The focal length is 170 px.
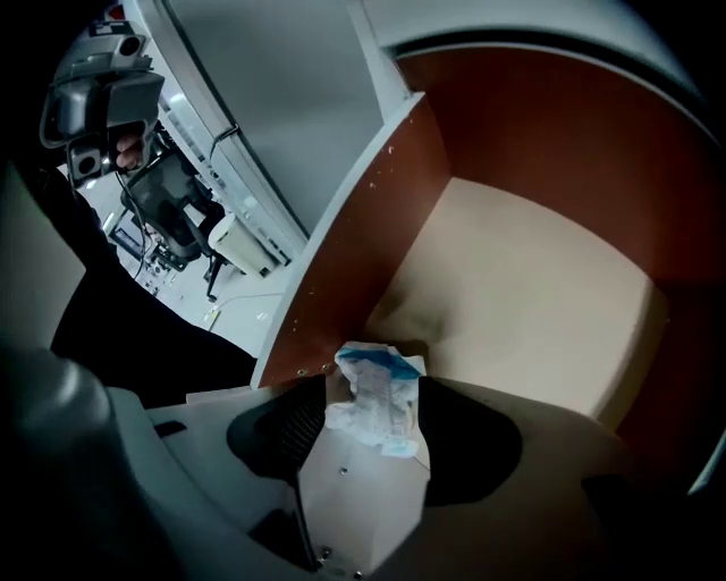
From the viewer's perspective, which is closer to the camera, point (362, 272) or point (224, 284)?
point (362, 272)

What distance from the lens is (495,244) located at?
0.154 m

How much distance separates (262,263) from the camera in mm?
1112

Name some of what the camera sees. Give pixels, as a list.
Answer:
- drawer [533, 305]

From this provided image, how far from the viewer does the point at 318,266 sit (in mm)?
122

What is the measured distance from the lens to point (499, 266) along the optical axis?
5.88 inches

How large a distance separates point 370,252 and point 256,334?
3.846 ft

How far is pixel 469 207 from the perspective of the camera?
0.553 ft

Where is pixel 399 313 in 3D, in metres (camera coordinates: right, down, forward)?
(0.038, 0.027, 0.191)

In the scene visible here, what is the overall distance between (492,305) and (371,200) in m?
0.152

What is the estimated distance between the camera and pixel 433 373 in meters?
0.162

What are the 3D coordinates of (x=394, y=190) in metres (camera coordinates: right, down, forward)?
(0.024, -0.085, 0.132)

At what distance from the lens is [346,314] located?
17.3cm

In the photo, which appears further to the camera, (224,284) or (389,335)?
(224,284)

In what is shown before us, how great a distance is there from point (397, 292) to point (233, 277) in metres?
1.657

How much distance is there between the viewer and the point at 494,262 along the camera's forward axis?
0.153 m

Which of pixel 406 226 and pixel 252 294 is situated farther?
pixel 252 294

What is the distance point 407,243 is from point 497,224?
104 millimetres
